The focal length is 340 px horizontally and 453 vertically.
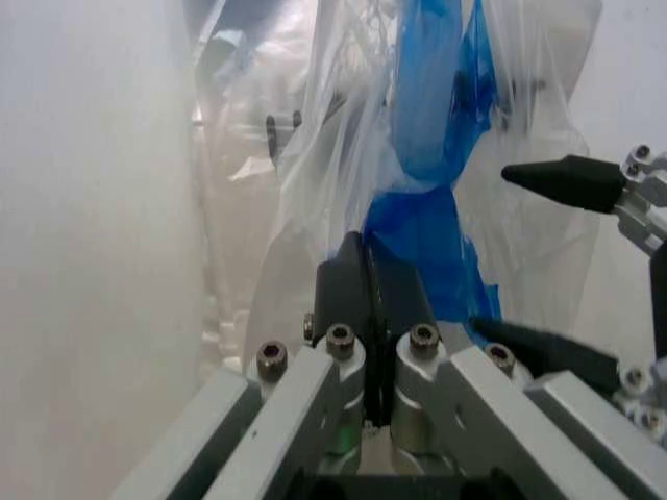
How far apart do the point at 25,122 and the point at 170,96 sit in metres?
0.09

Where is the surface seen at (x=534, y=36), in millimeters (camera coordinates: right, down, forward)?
(156, -125, 259)

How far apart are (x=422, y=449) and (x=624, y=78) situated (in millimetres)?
377

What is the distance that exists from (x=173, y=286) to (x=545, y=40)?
1.098ft

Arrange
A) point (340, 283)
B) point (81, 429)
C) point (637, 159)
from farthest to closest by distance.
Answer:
point (81, 429) → point (637, 159) → point (340, 283)

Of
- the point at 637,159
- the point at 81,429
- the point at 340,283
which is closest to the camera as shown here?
the point at 340,283

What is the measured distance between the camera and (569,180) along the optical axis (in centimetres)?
20.3

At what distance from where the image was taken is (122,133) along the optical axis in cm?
23.4

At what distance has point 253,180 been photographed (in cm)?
22.9

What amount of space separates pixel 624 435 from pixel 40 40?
30.3 centimetres

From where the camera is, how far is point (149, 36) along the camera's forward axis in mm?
219

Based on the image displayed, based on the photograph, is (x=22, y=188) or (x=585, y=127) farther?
(x=585, y=127)

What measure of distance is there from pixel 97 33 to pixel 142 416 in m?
0.25

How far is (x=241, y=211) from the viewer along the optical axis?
23.5cm

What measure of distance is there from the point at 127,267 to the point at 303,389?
0.25m

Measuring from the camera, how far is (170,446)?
64 millimetres

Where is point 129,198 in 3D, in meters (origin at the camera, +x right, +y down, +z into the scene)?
(-0.152, -0.030, 0.250)

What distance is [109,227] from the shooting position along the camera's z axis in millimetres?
254

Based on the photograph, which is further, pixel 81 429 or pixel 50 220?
pixel 81 429

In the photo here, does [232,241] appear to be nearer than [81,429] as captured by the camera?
Yes

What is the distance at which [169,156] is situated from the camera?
0.810ft

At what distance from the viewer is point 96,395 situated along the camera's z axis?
301 mm

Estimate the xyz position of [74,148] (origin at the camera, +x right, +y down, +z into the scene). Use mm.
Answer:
(-179, -54, 230)
